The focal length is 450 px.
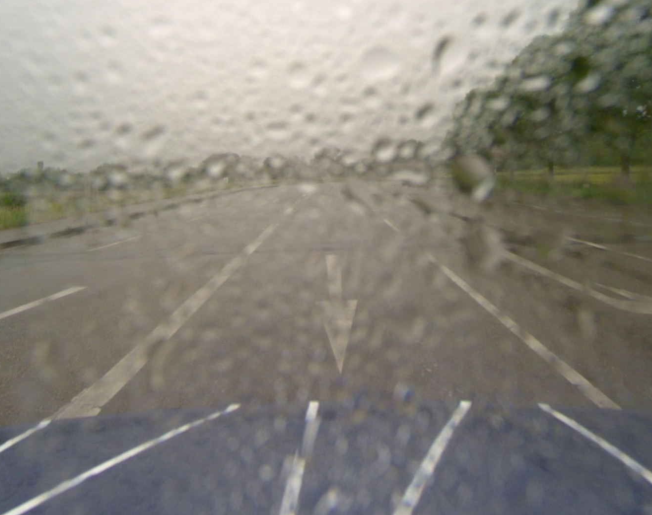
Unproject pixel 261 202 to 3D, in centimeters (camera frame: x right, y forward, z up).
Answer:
(-363, 2491, 312)

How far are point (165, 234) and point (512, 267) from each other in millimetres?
9955

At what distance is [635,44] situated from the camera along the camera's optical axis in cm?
2149

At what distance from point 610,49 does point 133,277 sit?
85.8 feet

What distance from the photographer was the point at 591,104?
77.1ft

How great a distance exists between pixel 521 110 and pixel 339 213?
22.6 meters

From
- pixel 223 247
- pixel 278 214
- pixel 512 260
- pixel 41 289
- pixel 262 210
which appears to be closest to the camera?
pixel 41 289

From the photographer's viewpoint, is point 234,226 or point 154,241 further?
point 234,226

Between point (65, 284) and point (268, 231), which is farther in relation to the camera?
point (268, 231)

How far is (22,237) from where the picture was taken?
48.8 feet

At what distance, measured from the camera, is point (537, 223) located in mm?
13101

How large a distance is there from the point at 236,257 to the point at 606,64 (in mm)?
23554

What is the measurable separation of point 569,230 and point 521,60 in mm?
27379

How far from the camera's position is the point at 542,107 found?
27069 millimetres

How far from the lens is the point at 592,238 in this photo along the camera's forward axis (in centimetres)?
1039

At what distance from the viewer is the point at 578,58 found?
75.7 ft

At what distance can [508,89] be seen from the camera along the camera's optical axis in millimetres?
33874

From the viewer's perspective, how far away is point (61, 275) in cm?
837

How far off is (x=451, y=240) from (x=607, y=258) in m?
3.19

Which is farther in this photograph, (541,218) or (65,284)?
(541,218)

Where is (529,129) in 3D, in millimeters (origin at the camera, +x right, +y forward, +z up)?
(16523, 35702, 10491)

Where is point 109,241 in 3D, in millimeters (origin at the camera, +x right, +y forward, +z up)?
(-6223, 12806, 504)

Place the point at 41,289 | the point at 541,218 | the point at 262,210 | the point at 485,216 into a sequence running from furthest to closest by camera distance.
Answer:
the point at 262,210 → the point at 485,216 → the point at 541,218 → the point at 41,289
